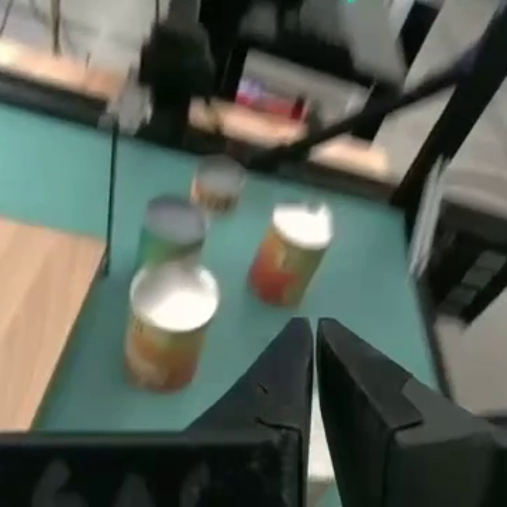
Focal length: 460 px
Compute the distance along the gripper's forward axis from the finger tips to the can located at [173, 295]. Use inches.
8.7
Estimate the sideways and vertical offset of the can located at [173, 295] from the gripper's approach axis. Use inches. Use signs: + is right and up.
(-3.4, -3.6)
